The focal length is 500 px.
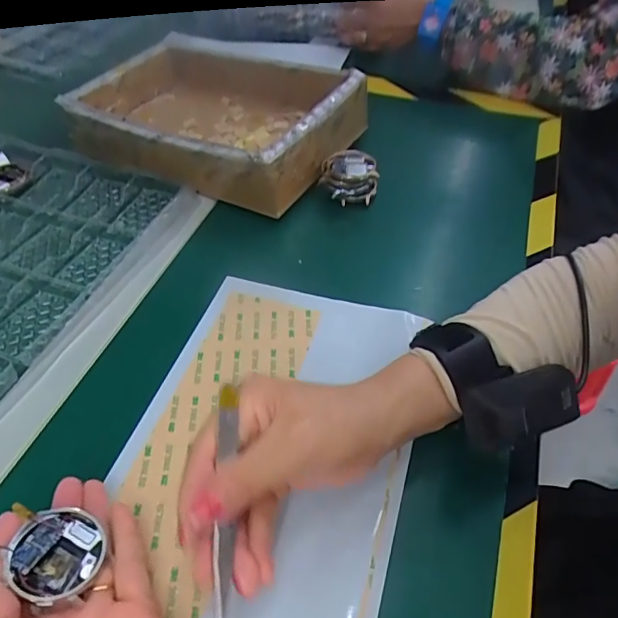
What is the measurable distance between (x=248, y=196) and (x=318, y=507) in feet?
0.892

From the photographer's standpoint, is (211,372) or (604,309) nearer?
(604,309)

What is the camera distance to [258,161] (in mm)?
408

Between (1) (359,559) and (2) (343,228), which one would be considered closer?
(1) (359,559)

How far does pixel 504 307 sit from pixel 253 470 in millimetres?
184

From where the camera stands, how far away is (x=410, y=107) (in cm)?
64.9

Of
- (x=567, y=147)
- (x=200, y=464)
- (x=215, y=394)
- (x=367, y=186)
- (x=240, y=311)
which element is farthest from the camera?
(x=567, y=147)

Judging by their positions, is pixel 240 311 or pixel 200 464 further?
pixel 240 311

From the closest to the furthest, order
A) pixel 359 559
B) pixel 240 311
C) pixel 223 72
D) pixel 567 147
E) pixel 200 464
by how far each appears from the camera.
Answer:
1. pixel 200 464
2. pixel 359 559
3. pixel 240 311
4. pixel 223 72
5. pixel 567 147

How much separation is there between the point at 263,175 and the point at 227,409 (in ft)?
0.780

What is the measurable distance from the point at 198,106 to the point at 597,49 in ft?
1.482

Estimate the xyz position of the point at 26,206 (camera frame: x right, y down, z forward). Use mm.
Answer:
(-267, -96, 469)

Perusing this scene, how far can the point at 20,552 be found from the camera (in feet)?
0.782

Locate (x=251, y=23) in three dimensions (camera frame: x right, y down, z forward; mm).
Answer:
(-78, -390, 678)

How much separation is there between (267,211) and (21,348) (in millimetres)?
224

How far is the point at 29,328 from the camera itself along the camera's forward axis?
0.371m

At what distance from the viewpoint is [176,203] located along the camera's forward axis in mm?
461

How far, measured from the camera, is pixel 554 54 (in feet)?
1.826

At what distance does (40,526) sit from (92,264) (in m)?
0.227

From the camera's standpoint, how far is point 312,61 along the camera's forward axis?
2.193 ft

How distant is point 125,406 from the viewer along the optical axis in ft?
1.282

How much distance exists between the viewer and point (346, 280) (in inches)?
21.82

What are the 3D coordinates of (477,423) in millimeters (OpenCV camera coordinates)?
(83, 56, 243)
